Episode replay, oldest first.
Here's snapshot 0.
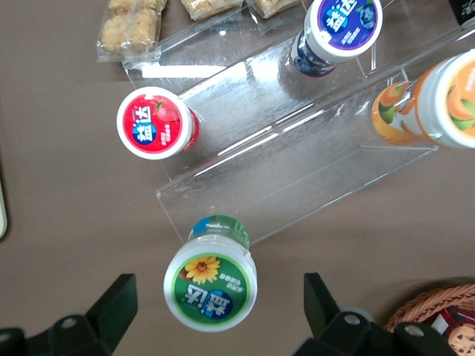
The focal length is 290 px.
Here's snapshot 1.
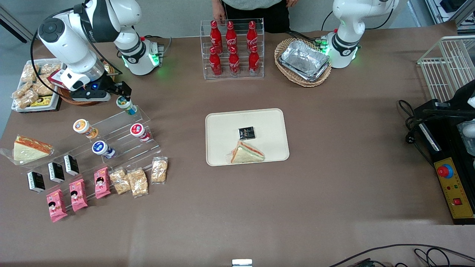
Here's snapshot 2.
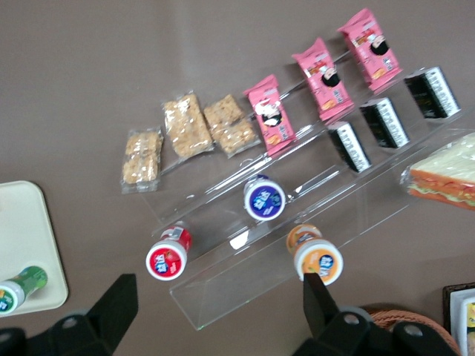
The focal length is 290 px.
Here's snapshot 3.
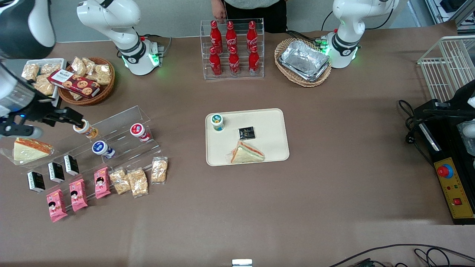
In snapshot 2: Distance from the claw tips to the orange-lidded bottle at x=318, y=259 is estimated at 21 cm.
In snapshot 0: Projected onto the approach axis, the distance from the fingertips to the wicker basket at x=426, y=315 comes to 18 cm.
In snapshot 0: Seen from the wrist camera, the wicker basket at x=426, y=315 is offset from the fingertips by 24 cm to the right.
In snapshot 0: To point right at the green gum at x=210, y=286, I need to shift 1 cm to the left and 1 cm down.
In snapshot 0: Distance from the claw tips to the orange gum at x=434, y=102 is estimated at 15 cm.
